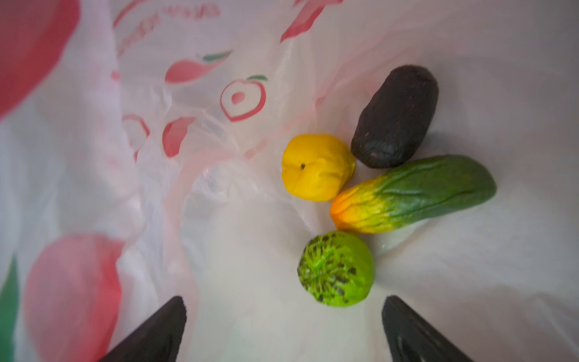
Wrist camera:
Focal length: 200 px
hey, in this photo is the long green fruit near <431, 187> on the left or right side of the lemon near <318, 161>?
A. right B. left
A.
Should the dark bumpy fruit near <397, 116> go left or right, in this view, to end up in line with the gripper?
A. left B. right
A.
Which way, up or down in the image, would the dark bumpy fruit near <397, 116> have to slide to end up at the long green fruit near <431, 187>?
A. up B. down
B.
